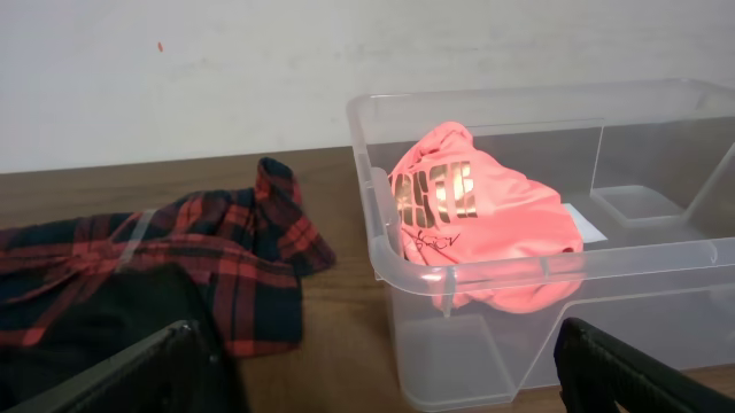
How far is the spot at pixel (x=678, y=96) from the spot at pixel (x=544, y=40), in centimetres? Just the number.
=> 23.9
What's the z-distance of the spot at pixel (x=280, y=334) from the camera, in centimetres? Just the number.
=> 28.7
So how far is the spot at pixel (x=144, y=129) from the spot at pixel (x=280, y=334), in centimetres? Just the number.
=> 45.8
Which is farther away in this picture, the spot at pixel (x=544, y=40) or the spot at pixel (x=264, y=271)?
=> spot at pixel (x=544, y=40)
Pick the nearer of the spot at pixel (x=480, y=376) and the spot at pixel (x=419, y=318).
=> spot at pixel (x=419, y=318)
